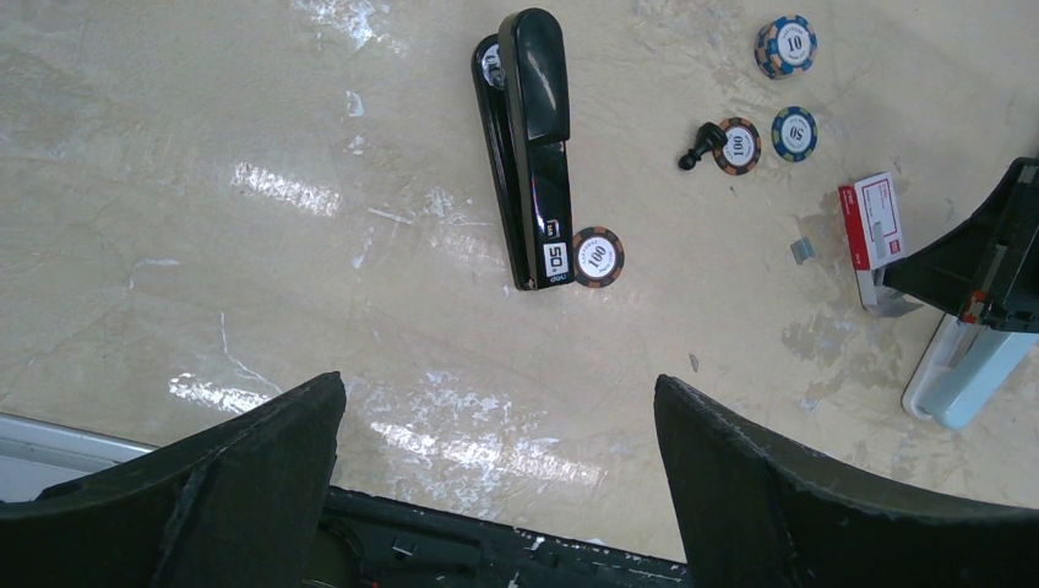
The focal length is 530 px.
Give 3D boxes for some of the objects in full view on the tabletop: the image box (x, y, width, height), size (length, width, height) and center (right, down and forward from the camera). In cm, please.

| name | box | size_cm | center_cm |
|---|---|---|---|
| black stapler | [472, 9, 103, 281] | [14.4, 3.1, 7.1] | [0.5, -7.5, 29.1] |

